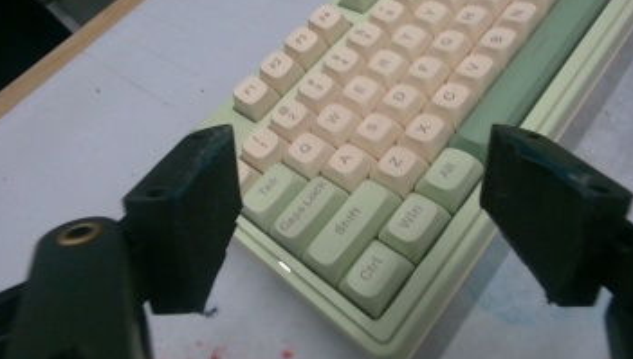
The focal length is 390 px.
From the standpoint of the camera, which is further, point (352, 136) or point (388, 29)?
point (388, 29)

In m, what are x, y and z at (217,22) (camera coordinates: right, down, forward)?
(-0.078, -0.124, 0.314)

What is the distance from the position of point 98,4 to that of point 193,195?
5.571ft

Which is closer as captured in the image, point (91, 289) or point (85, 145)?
point (91, 289)

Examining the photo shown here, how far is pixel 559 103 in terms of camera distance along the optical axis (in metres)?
0.15

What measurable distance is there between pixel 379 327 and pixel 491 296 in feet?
0.15

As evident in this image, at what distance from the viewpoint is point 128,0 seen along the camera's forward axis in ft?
1.43

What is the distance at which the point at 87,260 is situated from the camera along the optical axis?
0.225 feet

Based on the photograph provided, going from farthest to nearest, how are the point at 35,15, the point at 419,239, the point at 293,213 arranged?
the point at 35,15 → the point at 293,213 → the point at 419,239

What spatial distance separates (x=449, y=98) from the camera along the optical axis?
0.16 metres

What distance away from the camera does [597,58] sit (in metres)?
0.16

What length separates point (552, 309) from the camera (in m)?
0.13

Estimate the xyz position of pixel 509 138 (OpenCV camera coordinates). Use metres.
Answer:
(0.048, -0.010, 0.094)

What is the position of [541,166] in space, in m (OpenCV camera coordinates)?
(0.049, -0.003, 0.082)

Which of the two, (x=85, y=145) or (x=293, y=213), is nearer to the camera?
(x=293, y=213)

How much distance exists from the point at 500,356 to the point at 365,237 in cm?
6.2

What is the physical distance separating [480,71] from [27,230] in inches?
10.79

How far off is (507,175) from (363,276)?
0.06m

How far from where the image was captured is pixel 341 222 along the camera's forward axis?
5.73 inches

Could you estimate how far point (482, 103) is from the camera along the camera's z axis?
0.508ft

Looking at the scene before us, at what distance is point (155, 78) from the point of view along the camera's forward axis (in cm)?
29.9

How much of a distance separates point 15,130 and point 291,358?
30.4 cm

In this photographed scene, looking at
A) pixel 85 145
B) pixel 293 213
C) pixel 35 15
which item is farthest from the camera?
pixel 35 15
